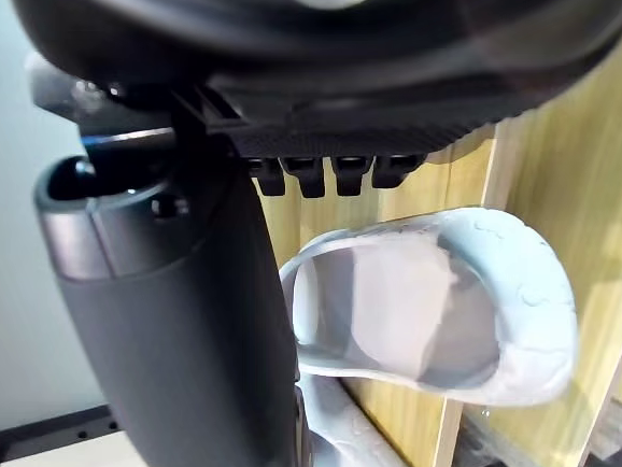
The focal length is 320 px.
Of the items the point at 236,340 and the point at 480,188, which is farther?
the point at 480,188

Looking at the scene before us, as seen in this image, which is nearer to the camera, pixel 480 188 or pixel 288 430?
pixel 288 430

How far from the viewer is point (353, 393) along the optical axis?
0.241m

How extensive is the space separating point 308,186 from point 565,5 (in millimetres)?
82

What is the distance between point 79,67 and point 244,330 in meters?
0.048

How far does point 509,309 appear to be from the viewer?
11.0cm

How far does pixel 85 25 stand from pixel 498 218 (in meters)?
0.117

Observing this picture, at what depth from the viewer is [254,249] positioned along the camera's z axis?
64mm

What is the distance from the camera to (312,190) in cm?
12.2

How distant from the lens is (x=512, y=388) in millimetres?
115

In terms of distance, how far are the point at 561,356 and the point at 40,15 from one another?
0.483 ft

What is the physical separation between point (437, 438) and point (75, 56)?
20.4cm

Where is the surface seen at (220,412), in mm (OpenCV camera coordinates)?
(-18, 35, 63)

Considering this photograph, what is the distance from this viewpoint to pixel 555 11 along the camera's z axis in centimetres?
4.2

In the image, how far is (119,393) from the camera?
61 mm

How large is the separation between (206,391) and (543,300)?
10.6cm

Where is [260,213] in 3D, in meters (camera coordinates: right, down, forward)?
(-0.011, -0.004, 0.071)

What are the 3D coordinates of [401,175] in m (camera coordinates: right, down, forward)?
(0.031, -0.020, 0.113)

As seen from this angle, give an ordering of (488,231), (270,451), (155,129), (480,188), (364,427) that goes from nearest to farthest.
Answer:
(155,129) < (270,451) < (488,231) < (480,188) < (364,427)

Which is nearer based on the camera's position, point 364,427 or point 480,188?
point 480,188

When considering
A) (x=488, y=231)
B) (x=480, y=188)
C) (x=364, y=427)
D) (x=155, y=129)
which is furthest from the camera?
(x=364, y=427)

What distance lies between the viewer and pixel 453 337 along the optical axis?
0.135 meters

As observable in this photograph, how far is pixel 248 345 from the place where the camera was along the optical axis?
63 mm
